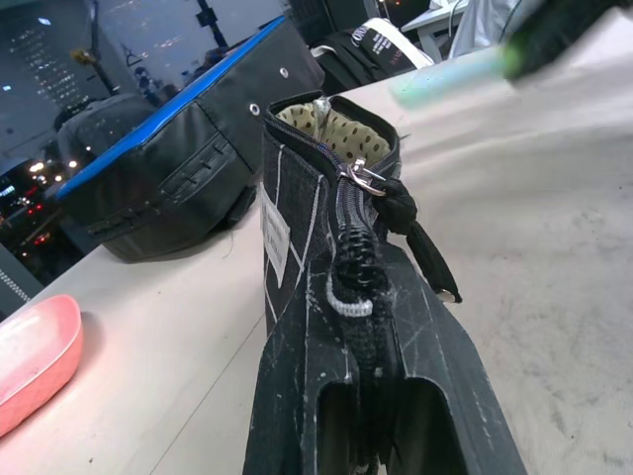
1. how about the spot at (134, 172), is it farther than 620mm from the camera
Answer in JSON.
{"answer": false}
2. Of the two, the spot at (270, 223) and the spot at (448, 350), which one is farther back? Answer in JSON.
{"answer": "spot at (270, 223)"}
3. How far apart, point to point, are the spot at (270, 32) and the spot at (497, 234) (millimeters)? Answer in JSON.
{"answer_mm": 432}
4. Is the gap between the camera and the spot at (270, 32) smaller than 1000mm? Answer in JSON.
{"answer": true}
